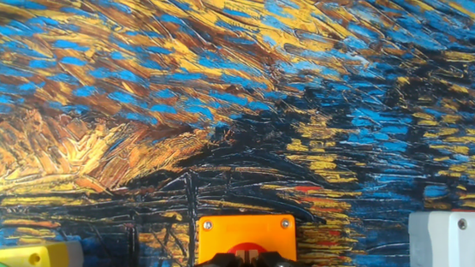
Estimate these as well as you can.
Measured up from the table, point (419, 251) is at 2.1 centimetres.
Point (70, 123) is 0.0 centimetres above the table.
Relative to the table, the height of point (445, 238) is 6.4 centimetres.
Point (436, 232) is 5.2 centimetres above the table.
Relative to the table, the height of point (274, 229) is 6.4 centimetres.
